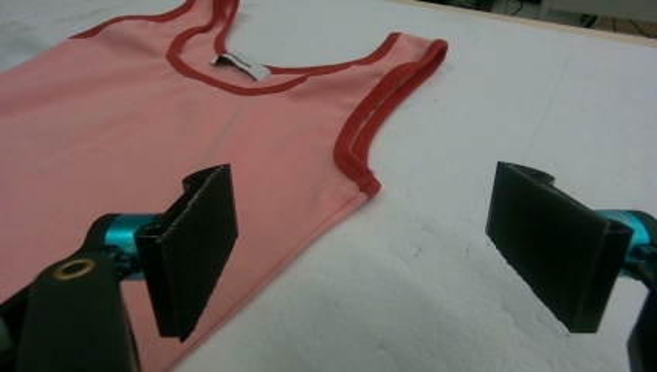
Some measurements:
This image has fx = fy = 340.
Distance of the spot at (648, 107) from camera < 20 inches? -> yes
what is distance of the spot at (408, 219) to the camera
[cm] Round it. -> Looks like 15 centimeters.
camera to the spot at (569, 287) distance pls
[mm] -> Looks like 72 millimeters.
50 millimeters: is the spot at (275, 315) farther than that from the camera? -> yes
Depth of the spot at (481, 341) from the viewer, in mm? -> It's 114 millimeters away.
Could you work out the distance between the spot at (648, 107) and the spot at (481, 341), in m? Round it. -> Somewhere around 0.20 meters.
